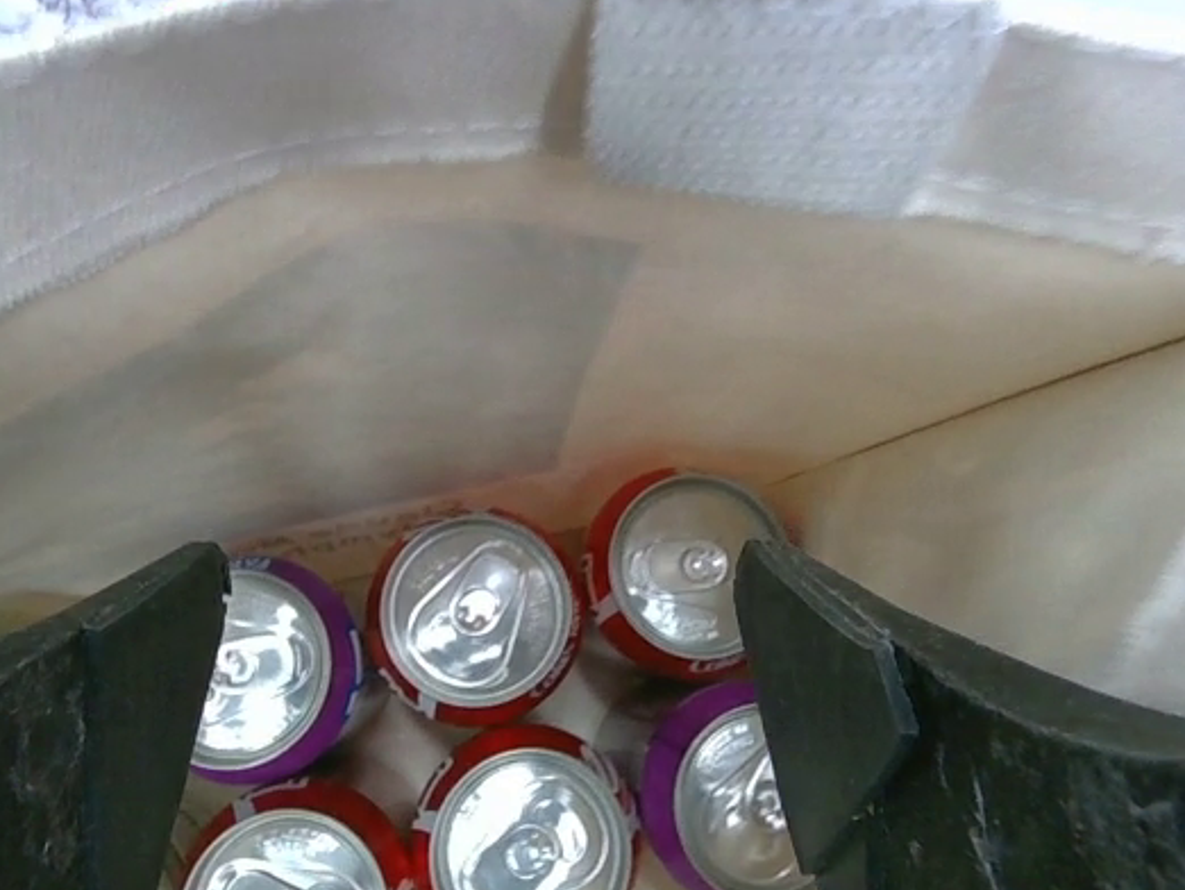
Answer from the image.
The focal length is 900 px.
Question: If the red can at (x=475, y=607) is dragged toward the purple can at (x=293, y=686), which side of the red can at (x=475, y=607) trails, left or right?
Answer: right

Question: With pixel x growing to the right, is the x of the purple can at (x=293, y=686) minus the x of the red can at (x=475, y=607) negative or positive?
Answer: negative

